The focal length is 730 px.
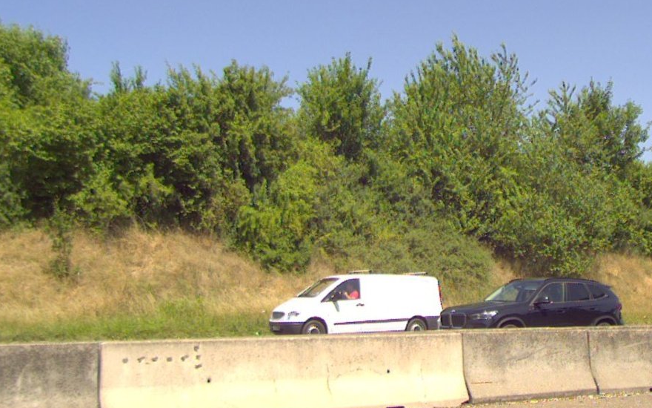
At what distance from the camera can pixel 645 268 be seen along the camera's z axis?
43.4 metres

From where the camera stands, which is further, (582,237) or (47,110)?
(582,237)

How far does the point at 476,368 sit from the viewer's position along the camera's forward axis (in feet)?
27.9

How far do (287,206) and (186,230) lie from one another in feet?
14.9

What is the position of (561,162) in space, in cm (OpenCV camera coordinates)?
(1397, -241, 4231)

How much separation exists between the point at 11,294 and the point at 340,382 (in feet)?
70.2

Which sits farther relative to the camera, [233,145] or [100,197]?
[233,145]

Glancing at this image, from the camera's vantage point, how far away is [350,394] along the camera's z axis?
25.4 feet

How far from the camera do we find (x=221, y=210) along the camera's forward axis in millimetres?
33827

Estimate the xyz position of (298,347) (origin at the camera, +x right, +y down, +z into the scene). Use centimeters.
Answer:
(-28, 145, 769)

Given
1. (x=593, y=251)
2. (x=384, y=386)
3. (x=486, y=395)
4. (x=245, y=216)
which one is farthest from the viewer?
(x=593, y=251)

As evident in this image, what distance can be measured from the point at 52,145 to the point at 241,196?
312 inches

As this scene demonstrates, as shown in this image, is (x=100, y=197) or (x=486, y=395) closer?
(x=486, y=395)

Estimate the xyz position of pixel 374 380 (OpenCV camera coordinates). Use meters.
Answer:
(0.54, 1.88, 7.92)

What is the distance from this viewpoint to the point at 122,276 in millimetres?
28459

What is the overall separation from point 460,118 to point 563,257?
391 inches

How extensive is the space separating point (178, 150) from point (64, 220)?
583cm

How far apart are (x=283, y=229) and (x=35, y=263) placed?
33.2ft

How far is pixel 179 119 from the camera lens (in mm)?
33894

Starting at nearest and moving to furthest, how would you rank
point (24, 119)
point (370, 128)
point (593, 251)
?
1. point (24, 119)
2. point (370, 128)
3. point (593, 251)

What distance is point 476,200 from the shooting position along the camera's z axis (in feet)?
129

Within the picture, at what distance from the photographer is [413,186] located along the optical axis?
125 ft

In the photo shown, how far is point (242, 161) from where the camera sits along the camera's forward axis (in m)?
34.8
